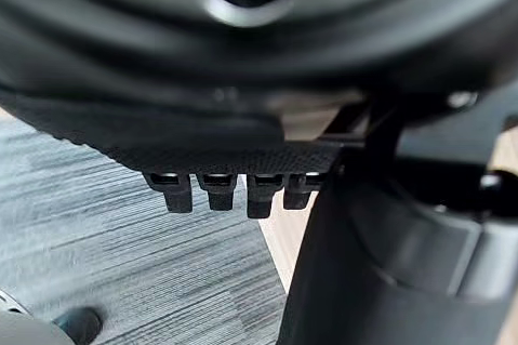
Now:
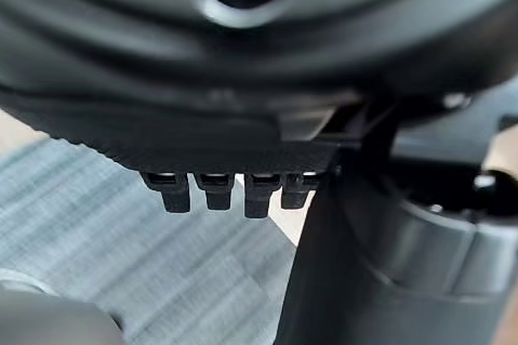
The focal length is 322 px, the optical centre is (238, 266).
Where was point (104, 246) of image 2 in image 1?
[114, 244]
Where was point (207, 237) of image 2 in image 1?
[212, 269]
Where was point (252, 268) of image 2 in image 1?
[242, 313]
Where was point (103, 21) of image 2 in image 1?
on the gripper
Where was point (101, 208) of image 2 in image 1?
[125, 208]
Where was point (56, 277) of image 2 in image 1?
[56, 257]
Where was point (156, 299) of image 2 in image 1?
[144, 311]
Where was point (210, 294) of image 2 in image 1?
[196, 324]
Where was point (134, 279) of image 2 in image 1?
[130, 285]
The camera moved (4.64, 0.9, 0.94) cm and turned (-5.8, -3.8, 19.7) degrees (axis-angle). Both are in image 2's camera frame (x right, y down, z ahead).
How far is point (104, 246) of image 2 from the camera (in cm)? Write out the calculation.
In image 1: (114, 244)
Lens distortion: small
Without the rotation = (114, 244) rotated by (5.8, 3.8, -19.7) degrees = (131, 251)
Parallax in x = 131 - 104 = 27 px
Pixels from centre = 131 - 238 = -107 px
Depth = (focal length * move right - pixels from centre * move ahead) / parallax = (322 * 4.64 - (-107) * 0.94) / 27 = (1494.08 - (-100.58)) / 27 = 1594.66 / 27 = 59.1 cm
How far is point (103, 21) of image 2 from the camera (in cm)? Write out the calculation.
In image 1: it moves with the camera, so can't triangulate
Depth: about 3.8 cm
